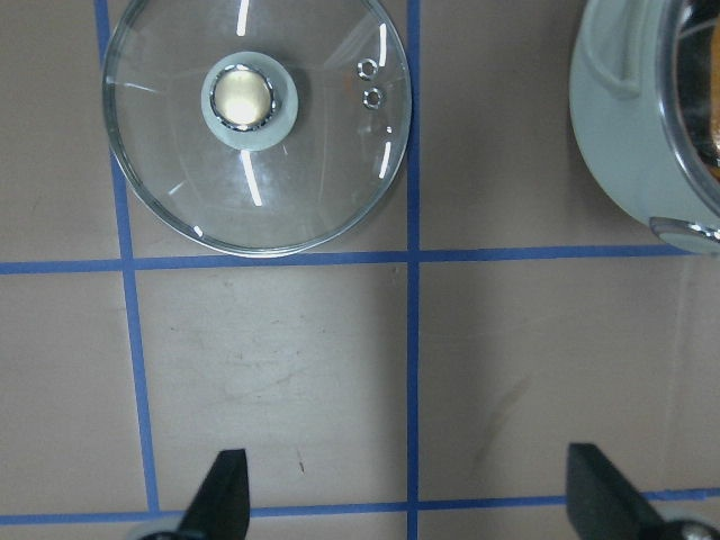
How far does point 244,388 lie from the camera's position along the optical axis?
0.46 meters

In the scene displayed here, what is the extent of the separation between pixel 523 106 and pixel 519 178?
0.188ft

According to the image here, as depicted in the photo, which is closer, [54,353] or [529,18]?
[529,18]

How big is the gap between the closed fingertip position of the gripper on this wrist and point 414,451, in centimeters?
33.8

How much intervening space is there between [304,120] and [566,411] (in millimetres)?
346

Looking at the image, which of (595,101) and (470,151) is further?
(470,151)

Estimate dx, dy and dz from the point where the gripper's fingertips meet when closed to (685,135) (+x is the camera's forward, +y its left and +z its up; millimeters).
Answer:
(138, -173, 135)

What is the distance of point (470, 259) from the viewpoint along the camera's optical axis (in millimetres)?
444

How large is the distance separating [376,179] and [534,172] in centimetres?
13.2

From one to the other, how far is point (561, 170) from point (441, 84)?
122mm

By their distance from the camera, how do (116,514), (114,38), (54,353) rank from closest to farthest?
(114,38) → (54,353) → (116,514)

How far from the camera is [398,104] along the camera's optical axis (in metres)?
0.42

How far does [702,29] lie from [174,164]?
0.41m

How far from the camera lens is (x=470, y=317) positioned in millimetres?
455

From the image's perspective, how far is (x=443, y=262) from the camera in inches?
17.49

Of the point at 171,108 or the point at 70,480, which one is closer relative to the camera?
the point at 171,108

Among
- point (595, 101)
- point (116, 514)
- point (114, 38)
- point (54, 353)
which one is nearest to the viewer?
point (595, 101)

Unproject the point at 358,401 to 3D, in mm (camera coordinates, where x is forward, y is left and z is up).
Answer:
(467, 6, -119)

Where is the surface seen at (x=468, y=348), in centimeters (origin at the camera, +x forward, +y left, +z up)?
(46.0, -9.2, -7.0)

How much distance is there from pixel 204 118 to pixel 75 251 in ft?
0.51

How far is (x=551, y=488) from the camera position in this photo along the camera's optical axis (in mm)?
491

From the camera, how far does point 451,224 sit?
43.8cm

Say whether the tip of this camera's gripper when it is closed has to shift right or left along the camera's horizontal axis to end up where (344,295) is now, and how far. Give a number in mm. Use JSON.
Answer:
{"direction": "left", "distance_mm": 29}

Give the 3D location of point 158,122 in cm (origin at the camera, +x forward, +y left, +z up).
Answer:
(41.5, 16.5, 11.7)

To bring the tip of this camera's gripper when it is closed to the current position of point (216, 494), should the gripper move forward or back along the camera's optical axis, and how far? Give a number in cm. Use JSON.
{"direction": "back", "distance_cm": 4.0}

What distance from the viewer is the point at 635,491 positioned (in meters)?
0.12

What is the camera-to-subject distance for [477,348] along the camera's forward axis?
46.1cm
